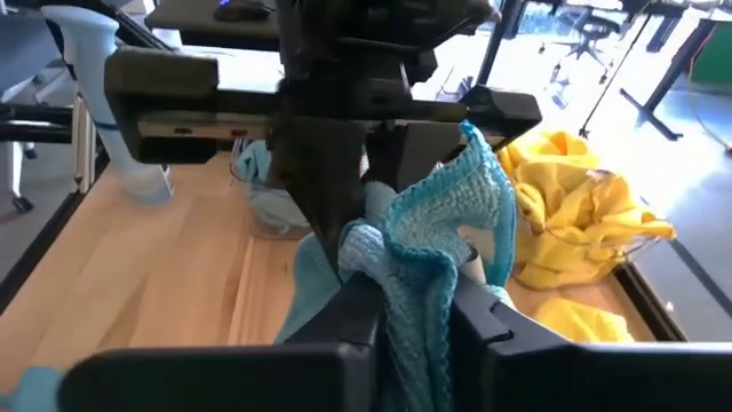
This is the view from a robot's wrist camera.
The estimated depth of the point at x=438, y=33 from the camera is 14.5 cm.
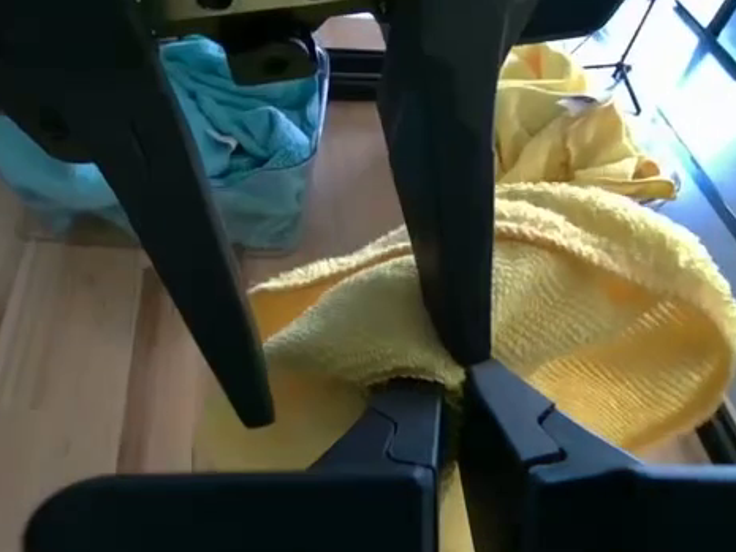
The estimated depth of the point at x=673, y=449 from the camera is 36.0 cm.
